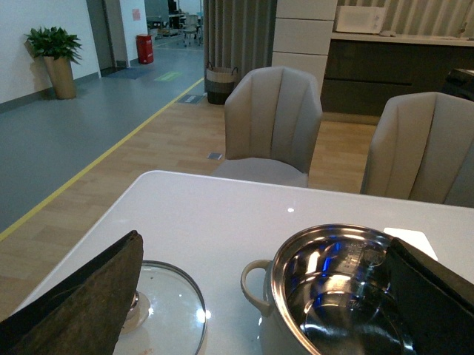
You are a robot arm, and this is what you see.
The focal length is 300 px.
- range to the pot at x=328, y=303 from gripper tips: 39 centimeters.
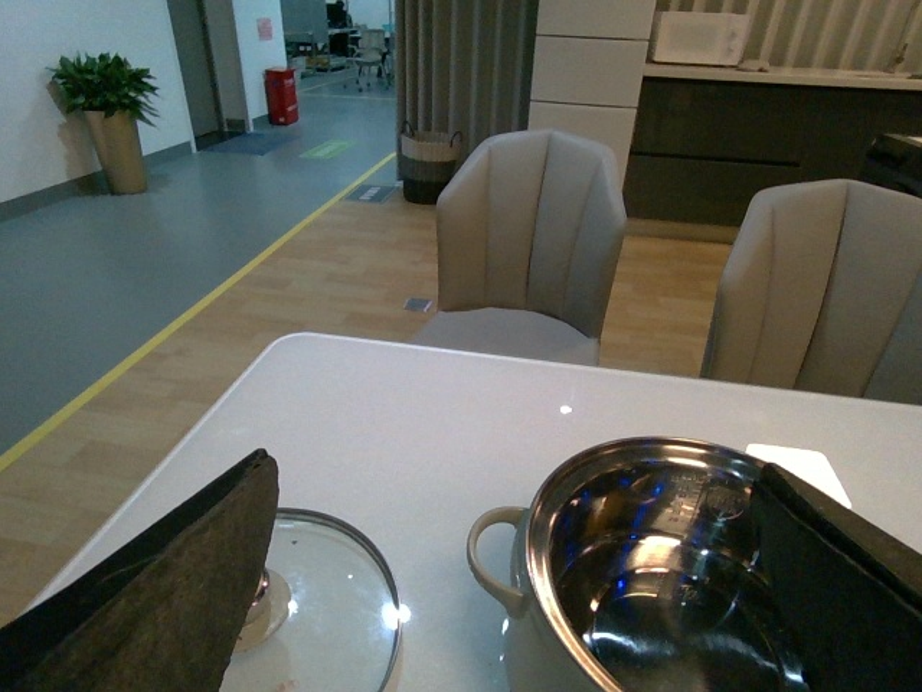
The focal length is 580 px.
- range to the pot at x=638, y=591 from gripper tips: 39 centimeters.
